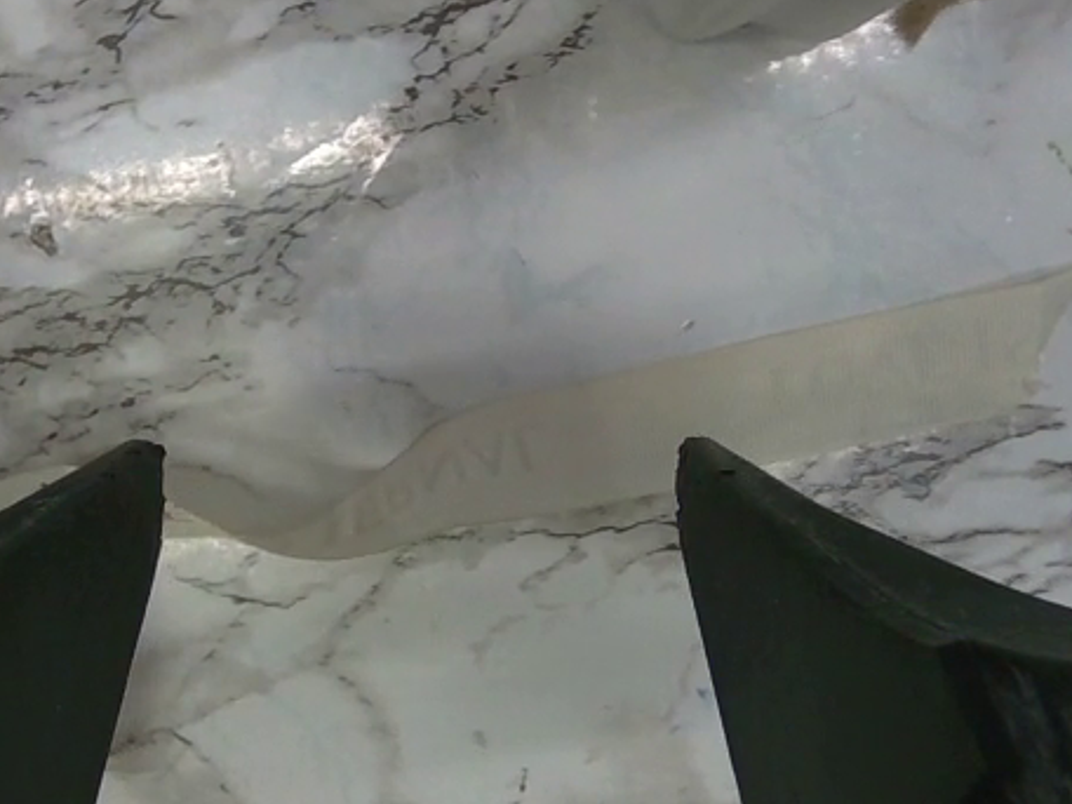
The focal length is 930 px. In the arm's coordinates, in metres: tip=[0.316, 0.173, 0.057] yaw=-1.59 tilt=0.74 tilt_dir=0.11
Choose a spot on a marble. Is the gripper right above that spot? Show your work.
Marble: at (240, 137)
Where the gripper would land: (448, 411)
Offset right in the picture ≈ -0.041 m
Offset up in the picture ≈ 0.055 m
Picture right, in the arm's axes = (cos(yaw), sin(yaw)) = (cos(-1.59), sin(-1.59)) = (-0.019, -1.000)
Picture up, in the arm's axes = (-sin(yaw), cos(yaw)) = (1.000, -0.019)
Move = offset right × picture right + offset up × picture up = -0.041 × (-0.019, -1.000) + 0.055 × (1.000, -0.019) = (0.056, 0.040) m
Goal = tip + move = (0.316, 0.173) + (0.056, 0.040) = (0.372, 0.213) m
Length of the move = √(0.056² + 0.040²) = 0.069 m
Lined up (within 0.02 m)? 0.069 ≥ 0.02, so no
